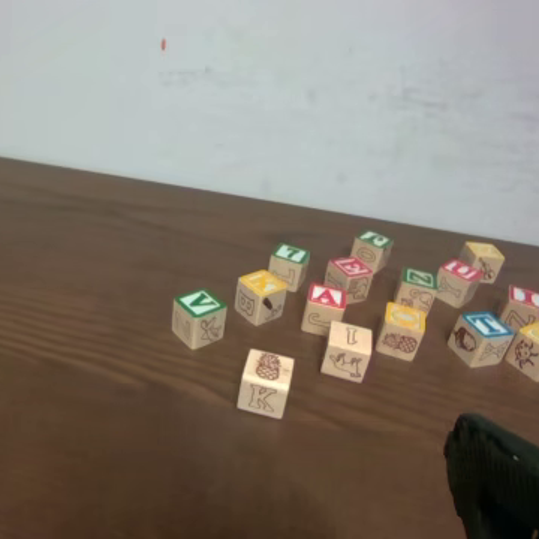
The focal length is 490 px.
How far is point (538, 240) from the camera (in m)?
0.579
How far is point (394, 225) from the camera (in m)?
0.592
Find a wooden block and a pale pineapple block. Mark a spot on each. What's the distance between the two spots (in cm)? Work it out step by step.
Wooden block: pixel (346, 360), depth: about 34.5 cm
Pale pineapple block: pixel (403, 327), depth: about 36.6 cm
Difference in the image plane: about 5.3 cm
Depth difference = 36.6 - 34.5 = 2.1 cm
Total distance = sqrt(difference in the image plane^2 + depth difference^2) = sqrt(5.3^2 + 2.1^2) = 5.7 cm
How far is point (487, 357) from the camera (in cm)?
37.4
